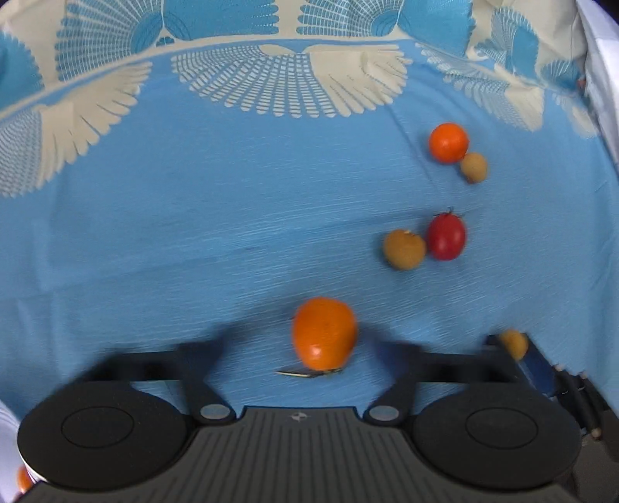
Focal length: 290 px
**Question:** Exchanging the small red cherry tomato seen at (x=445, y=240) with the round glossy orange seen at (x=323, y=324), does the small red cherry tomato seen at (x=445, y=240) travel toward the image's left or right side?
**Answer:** left

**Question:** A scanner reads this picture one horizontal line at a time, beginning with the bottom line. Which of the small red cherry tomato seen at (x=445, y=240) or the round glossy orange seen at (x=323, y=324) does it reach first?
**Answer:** the round glossy orange

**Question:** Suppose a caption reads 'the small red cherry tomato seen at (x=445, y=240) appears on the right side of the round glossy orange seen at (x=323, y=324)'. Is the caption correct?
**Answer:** yes

